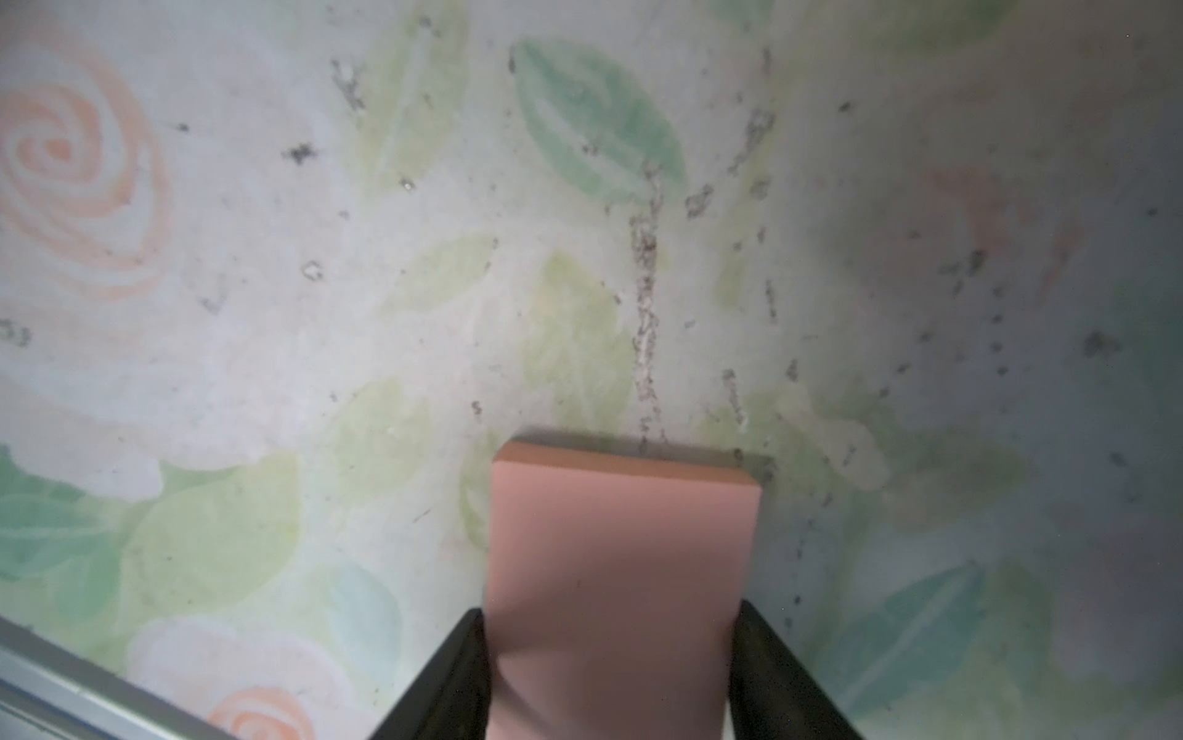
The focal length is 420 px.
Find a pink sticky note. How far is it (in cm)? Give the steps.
Pixel: (618, 538)
Edges: (486, 589), (738, 607)
Span in the image = sqrt((738 - 486)^2 + (607 - 589)^2) = 253 px
Physical span: about 5.0 cm
Depth = focal length * physical span / span in the image = 420 * 5.0 / 253 = 8.3 cm
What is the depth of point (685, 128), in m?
0.075
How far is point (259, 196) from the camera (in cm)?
8.1
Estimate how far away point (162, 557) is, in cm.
10.0
